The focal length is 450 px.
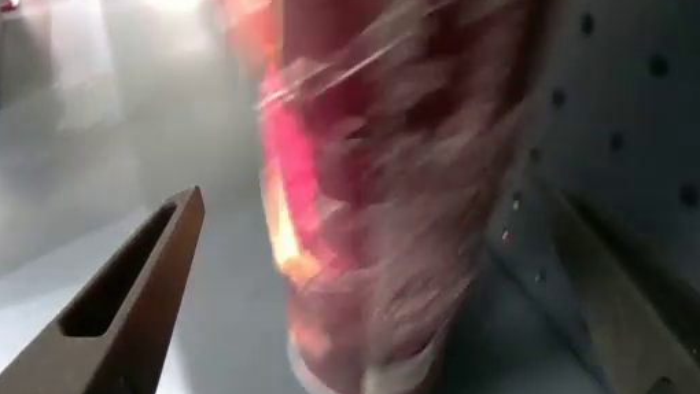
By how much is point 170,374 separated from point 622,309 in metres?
0.18

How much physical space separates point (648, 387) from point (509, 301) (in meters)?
0.14

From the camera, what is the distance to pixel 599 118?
0.431 feet

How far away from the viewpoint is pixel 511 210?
18.0 centimetres

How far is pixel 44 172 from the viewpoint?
28.9 cm

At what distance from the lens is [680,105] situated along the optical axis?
0.11 metres

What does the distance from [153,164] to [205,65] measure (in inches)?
4.59

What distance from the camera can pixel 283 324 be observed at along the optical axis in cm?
21.3

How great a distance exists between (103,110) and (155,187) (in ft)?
0.33

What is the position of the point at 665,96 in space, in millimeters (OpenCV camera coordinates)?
(79, -25, 114)

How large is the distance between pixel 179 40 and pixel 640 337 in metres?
0.41

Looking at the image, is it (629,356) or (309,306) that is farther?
(309,306)

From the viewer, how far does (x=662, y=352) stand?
0.08m

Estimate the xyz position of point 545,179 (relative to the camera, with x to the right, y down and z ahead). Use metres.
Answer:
(0.068, -0.006, 0.157)

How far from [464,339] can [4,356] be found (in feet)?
0.71

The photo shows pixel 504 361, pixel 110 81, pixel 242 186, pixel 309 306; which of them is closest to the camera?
pixel 309 306

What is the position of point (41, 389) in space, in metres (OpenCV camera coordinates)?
(-0.046, 0.029, 0.065)

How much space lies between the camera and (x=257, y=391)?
0.19 m

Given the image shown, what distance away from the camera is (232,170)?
28.5cm

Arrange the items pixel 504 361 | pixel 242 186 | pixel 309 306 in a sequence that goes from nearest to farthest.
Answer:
1. pixel 309 306
2. pixel 504 361
3. pixel 242 186

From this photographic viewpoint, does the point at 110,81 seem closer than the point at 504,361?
No

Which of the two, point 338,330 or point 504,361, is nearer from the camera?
point 338,330

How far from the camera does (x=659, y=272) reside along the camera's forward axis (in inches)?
3.46
